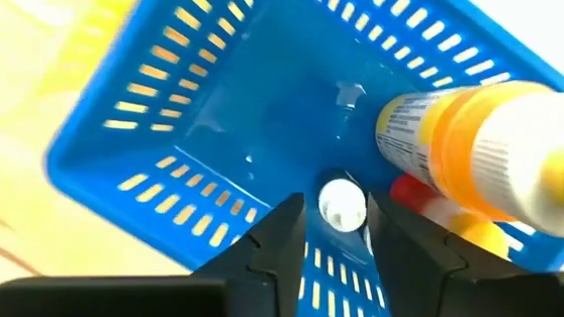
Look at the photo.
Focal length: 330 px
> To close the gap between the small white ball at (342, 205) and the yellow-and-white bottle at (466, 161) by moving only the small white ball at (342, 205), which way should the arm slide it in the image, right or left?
Right.
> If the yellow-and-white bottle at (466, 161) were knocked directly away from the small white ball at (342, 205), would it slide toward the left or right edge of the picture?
Right.
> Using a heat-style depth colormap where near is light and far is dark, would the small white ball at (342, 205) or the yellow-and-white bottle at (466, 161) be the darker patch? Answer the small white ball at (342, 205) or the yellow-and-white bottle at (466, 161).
The small white ball.
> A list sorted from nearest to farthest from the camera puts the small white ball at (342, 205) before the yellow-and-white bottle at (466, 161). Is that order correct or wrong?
Wrong.
